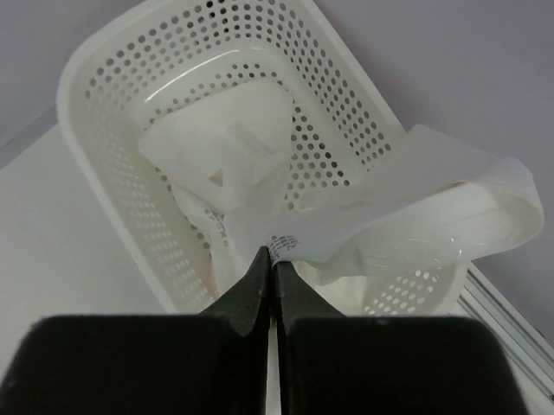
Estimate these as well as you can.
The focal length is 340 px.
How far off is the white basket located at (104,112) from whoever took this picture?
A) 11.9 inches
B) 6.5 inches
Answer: A
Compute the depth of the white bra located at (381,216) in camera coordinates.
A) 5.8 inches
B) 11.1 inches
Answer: A
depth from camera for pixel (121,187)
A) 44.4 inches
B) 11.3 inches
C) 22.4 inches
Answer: B
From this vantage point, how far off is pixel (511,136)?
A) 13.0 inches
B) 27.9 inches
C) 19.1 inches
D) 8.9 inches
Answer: D
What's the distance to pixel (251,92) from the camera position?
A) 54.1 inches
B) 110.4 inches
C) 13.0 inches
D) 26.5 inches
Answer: C
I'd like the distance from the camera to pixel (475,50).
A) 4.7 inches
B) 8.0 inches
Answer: B
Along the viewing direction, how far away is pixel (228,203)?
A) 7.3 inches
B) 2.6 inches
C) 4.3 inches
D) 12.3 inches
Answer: D
